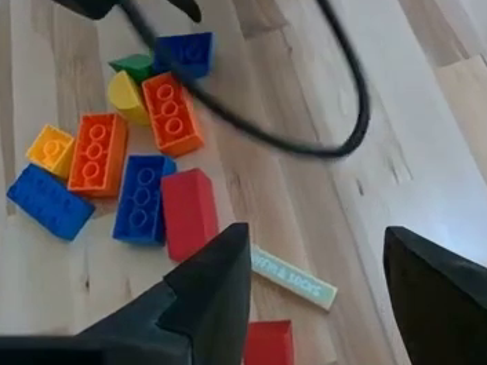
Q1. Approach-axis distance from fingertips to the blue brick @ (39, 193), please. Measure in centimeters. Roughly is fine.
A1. approximately 22 centimeters

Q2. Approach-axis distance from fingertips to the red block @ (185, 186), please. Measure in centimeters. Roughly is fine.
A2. approximately 19 centimeters

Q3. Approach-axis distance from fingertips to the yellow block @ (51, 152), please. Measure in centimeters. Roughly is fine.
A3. approximately 24 centimeters

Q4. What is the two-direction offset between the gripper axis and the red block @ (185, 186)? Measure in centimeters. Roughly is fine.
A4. left: 7 centimeters / down: 7 centimeters

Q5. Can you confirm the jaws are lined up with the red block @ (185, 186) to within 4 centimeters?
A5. no

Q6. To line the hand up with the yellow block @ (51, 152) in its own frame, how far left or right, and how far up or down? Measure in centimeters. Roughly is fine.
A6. left: 19 centimeters / down: 6 centimeters

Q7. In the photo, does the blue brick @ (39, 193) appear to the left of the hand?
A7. yes

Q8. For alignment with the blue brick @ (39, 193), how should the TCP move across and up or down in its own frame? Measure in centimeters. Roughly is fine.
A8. left: 19 centimeters / down: 8 centimeters

